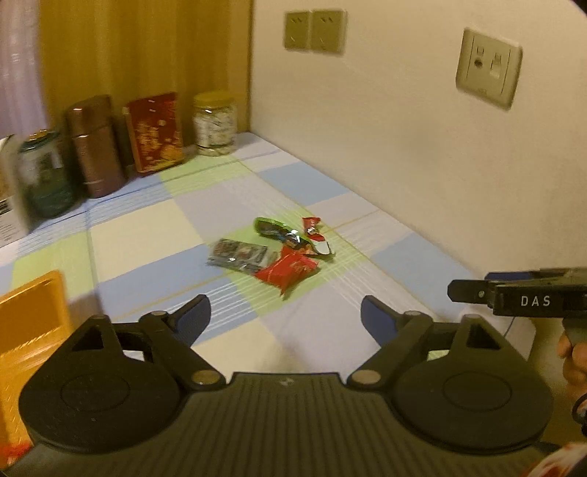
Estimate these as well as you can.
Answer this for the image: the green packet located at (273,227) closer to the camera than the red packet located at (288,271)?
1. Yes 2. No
2. No
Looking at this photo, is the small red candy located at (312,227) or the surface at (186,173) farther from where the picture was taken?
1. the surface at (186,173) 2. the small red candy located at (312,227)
1. the surface at (186,173)
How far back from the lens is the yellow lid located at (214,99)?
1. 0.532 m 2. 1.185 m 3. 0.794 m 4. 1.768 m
1. 0.532 m
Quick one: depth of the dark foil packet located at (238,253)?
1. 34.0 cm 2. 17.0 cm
1. 34.0 cm
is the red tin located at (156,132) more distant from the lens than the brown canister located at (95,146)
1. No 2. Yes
2. Yes
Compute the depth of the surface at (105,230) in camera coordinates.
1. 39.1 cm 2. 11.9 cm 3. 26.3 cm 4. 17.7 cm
1. 39.1 cm
